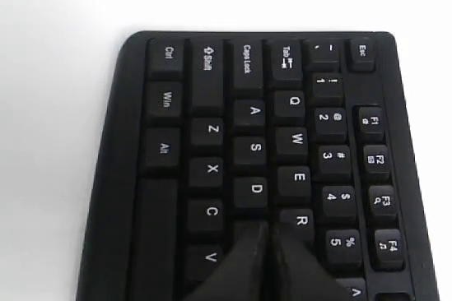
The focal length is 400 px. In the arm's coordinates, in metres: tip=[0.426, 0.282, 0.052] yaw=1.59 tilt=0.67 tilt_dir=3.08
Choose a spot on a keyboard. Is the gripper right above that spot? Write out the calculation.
Keyboard: pixel (233, 130)
Going straight down, the gripper lands at: (253, 278)
Error right in the picture ≈ -0.012 m
Error up in the picture ≈ 0.064 m
Picture right, in the arm's axes = (cos(yaw), sin(yaw)) = (cos(1.59), sin(1.59)) = (-0.019, 1.000)
Picture up, in the arm's axes = (-sin(yaw), cos(yaw)) = (-1.000, -0.019)
Move = error right × picture right + error up × picture up = -0.012 × (-0.019, 1.000) + 0.064 × (-1.000, -0.019) = (-0.064, -0.013) m
Target = tip + move = (0.426, 0.282) + (-0.064, -0.013) = (0.362, 0.269) m
Distance to move = √((-0.064)² + (-0.013)²) = 0.065 m
Lined up (within 0.02 m)? 0.065 ≥ 0.02, so no
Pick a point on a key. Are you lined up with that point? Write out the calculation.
Key: pixel (207, 50)
Going straight down, the gripper lands at: (253, 278)
Error right in the picture ≈ -0.025 m
Error up in the picture ≈ 0.105 m
Picture right, in the arm's axes = (cos(yaw), sin(yaw)) = (cos(1.59), sin(1.59)) = (-0.019, 1.000)
Picture up, in the arm's axes = (-sin(yaw), cos(yaw)) = (-1.000, -0.019)
Move = error right × picture right + error up × picture up = -0.025 × (-0.019, 1.000) + 0.105 × (-1.000, -0.019) = (-0.105, -0.027) m
Target = tip + move = (0.426, 0.282) + (-0.105, -0.027) = (0.321, 0.255) m
Distance to move = √((-0.105)² + (-0.027)²) = 0.108 m
Lined up (within 0.02 m)? 0.108 ≥ 0.02, so no
